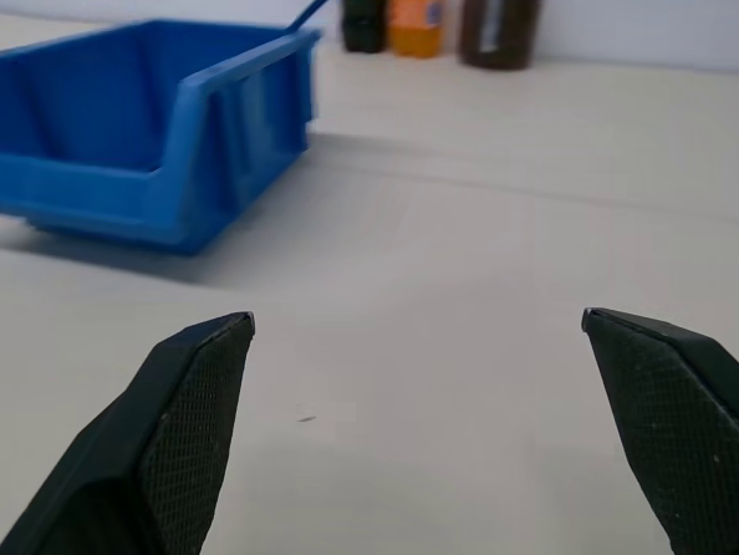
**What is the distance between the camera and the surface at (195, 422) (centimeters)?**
The depth is 7.0 centimeters.

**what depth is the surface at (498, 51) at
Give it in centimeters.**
Around 48.9 centimeters.

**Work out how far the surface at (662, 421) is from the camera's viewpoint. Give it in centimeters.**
The depth is 7.5 centimeters.

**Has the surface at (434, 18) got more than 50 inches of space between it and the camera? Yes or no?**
no

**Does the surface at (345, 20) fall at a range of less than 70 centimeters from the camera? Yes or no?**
yes

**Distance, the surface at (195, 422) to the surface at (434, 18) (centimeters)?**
It's about 54.0 centimeters.

